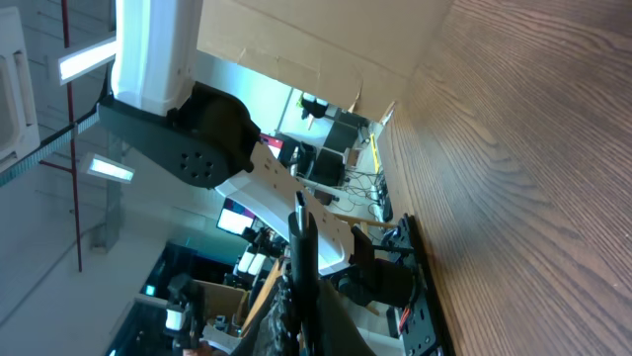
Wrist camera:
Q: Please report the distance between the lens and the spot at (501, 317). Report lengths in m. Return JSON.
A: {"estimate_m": 0.350}
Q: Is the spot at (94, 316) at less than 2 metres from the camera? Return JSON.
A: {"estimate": false}
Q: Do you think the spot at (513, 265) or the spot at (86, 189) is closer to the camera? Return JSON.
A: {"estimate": "spot at (513, 265)"}
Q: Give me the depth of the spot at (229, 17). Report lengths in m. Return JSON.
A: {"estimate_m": 0.798}
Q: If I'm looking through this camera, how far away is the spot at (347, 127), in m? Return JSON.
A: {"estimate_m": 3.691}
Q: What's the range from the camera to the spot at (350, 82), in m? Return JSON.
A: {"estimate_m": 0.881}
